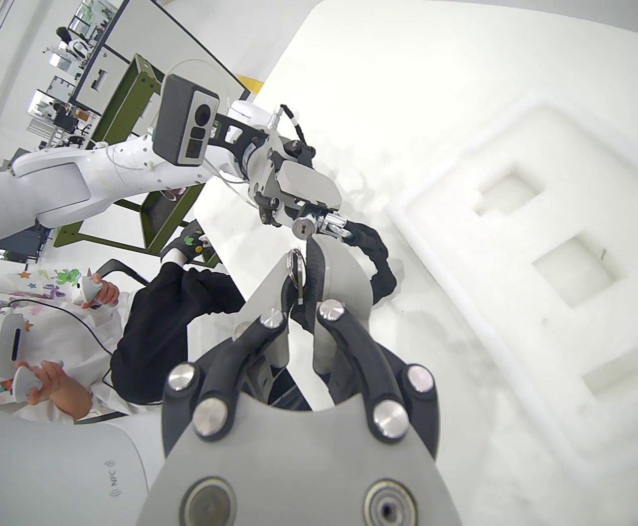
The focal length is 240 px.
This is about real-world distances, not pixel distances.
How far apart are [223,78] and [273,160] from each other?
71.95 inches

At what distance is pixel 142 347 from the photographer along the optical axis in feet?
1.543

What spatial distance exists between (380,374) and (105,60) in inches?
77.73

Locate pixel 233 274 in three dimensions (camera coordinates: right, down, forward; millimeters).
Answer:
(-168, 50, 500)

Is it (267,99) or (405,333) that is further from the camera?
(267,99)

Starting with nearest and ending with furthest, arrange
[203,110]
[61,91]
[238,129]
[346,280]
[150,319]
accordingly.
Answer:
1. [346,280]
2. [203,110]
3. [238,129]
4. [150,319]
5. [61,91]

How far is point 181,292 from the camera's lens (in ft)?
2.089

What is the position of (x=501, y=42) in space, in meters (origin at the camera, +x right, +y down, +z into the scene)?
(0.247, -0.271, 0.280)

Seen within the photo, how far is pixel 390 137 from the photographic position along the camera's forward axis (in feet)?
1.145

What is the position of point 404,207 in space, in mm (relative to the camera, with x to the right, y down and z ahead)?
(107, -50, 277)

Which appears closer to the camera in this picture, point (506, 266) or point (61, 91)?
point (506, 266)

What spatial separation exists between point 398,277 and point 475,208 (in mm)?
117

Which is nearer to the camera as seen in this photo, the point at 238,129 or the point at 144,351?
the point at 238,129

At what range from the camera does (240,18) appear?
6.912 feet

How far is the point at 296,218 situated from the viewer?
215 millimetres

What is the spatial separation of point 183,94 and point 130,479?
39.9 centimetres

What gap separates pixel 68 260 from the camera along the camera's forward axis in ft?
11.510

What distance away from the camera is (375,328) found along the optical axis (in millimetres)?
309

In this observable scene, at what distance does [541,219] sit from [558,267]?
0.046 meters

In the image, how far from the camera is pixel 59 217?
1.102ft

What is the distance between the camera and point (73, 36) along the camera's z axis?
3320 mm

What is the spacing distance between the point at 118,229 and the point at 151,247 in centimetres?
205.7

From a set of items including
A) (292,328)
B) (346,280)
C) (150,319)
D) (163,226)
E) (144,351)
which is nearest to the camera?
(346,280)
